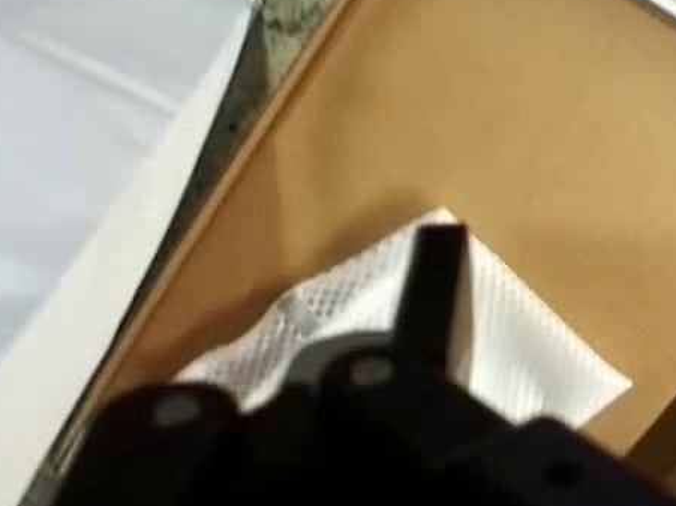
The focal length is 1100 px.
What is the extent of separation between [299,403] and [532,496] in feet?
0.12

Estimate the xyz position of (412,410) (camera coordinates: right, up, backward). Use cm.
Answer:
(0.8, -1.6, -11.1)

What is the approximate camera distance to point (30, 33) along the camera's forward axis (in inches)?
17.48

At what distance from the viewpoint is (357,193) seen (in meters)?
0.59

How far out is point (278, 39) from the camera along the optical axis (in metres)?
0.55

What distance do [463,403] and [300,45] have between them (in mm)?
454

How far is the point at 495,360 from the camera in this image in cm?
62.0

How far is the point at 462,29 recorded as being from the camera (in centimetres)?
53.5

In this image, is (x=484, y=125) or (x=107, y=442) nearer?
(x=107, y=442)

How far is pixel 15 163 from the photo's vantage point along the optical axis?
1.296ft

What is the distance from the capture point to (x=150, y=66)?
0.47m

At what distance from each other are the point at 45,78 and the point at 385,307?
23.5cm

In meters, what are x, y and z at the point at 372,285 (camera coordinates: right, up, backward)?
(0.020, -0.017, -0.602)

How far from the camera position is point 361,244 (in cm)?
60.6

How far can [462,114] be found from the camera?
56.1 cm

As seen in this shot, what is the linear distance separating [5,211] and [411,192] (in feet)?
0.83

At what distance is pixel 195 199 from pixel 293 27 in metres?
0.11

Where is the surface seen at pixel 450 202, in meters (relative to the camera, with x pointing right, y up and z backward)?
(0.060, 0.027, -0.589)

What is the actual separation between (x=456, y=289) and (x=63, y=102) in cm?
31.6
